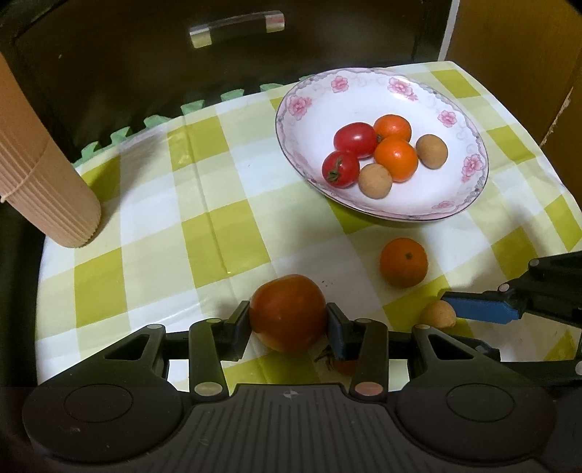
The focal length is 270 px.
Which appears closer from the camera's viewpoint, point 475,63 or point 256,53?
point 256,53

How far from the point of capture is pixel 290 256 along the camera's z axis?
186mm

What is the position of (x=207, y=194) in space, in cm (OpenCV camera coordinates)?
(-6.7, -4.1, 21.0)

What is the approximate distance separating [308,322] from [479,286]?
14.1cm

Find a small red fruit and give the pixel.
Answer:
(340,364)

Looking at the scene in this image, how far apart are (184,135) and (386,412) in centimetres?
27.0

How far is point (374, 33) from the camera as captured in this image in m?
0.24

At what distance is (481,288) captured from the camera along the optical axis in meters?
0.17

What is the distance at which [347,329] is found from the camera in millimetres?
113

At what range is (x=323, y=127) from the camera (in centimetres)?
22.6

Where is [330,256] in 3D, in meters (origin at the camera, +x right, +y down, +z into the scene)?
(0.027, 0.007, 0.185)

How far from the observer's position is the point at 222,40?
0.649 feet

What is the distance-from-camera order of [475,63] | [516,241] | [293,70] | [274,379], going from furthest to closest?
[475,63], [293,70], [516,241], [274,379]

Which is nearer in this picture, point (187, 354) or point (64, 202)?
point (187, 354)

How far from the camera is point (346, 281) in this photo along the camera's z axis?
0.18 meters

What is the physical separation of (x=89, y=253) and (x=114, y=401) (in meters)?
0.20

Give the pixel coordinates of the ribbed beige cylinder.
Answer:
[40, 175]

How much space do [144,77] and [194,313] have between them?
24.2 cm

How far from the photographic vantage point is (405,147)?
7.10 inches
